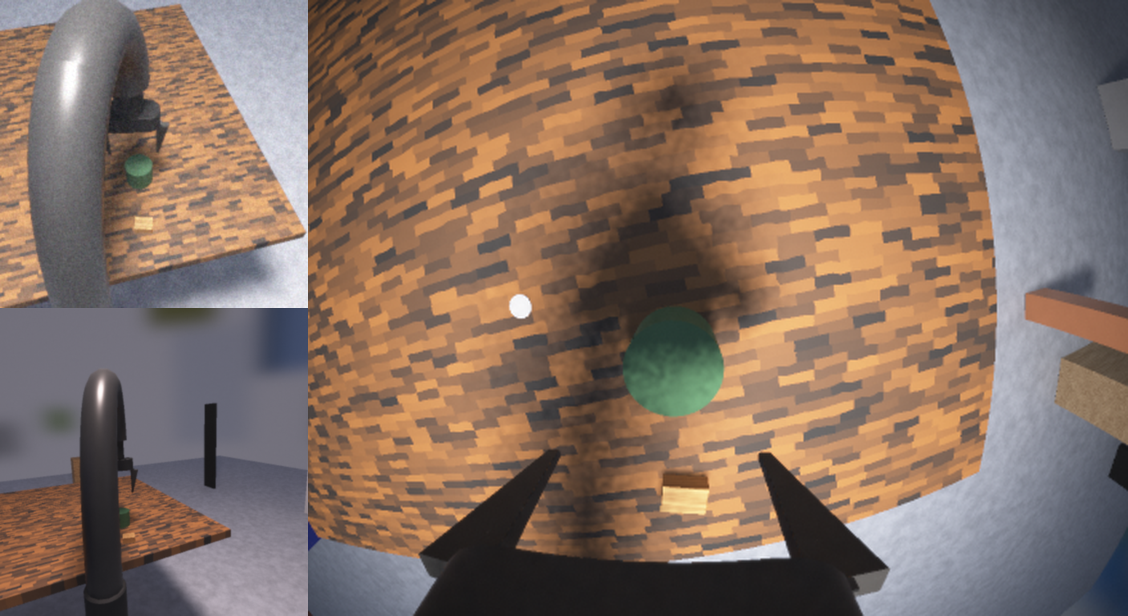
The depth of the coin at <522, 306> is 253 millimeters.
From the lens, the block at <683, 494> is about 273 millimeters away.
The image puts the cylinder at <673, 362> at a depth of 219 millimeters.
